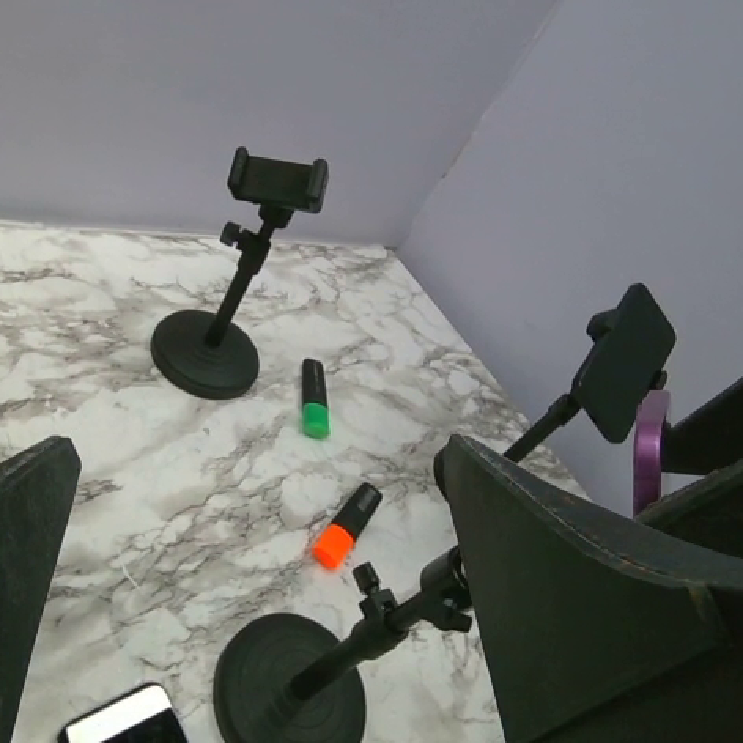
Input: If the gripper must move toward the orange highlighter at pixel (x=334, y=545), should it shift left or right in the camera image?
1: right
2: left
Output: 1
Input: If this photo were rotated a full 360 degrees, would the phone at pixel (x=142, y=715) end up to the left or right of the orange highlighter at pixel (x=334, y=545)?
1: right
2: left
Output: 2
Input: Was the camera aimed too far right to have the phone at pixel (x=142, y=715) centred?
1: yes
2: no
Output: 1
